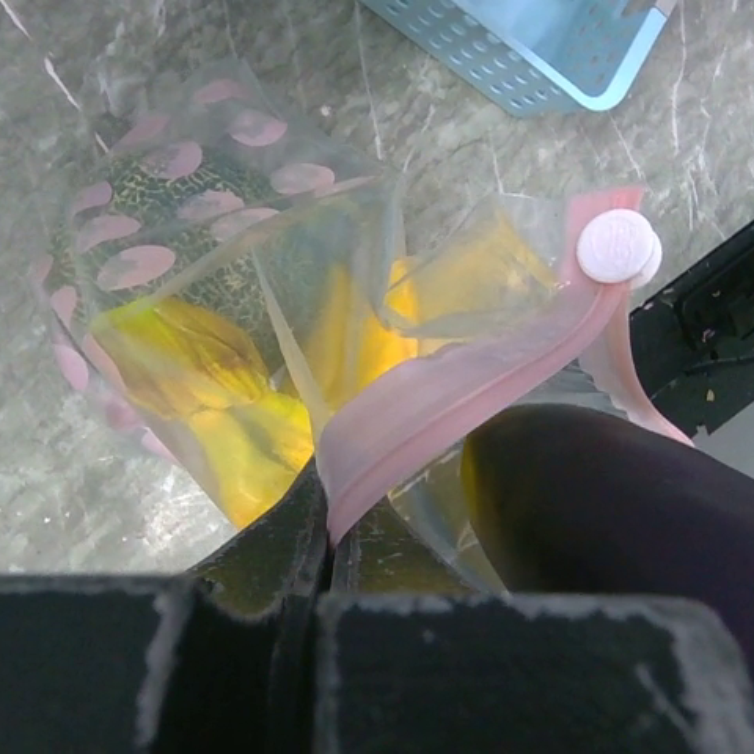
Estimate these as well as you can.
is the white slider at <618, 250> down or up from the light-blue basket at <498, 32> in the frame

down

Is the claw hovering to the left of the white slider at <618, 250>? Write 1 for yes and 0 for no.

1

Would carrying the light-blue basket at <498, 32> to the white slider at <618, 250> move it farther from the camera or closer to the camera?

closer

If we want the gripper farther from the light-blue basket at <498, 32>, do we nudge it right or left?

left

